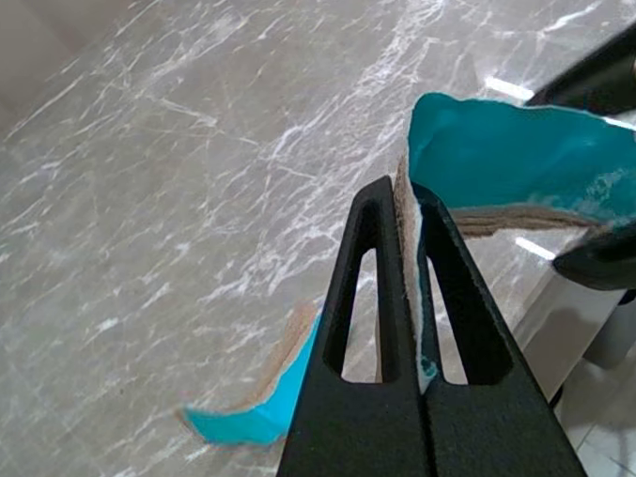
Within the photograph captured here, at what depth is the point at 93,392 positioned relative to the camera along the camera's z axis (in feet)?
1.262

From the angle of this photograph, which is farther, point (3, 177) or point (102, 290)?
point (3, 177)

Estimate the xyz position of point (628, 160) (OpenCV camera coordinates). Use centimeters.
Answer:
(6.2, -1.6, 11.9)

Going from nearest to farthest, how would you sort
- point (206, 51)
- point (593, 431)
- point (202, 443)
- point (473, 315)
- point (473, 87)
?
point (473, 315) → point (202, 443) → point (473, 87) → point (206, 51) → point (593, 431)

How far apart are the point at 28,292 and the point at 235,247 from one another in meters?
0.168

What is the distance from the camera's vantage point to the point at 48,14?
59.0 cm

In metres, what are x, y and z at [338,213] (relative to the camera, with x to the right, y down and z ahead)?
(0.014, -0.016, 0.391)

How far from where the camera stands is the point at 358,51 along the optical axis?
18.58 inches

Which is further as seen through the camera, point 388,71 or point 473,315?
point 388,71

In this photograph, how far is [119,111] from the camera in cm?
54.1

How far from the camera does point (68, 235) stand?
0.476 m

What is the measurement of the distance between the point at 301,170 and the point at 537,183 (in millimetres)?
308

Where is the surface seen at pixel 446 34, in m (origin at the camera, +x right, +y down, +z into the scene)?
(0.096, -0.153, 0.447)

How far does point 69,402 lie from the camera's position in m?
0.388

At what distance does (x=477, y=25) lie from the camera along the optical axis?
440 mm

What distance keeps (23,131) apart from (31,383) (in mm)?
274

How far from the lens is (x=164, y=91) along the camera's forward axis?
1.750 feet

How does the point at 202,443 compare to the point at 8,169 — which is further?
the point at 8,169

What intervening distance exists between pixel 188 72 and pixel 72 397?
29.0cm

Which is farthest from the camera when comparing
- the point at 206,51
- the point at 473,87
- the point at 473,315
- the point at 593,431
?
the point at 593,431

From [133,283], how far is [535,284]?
0.263 meters

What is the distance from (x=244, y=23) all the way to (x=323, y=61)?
0.112 m

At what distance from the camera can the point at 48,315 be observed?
0.435 meters
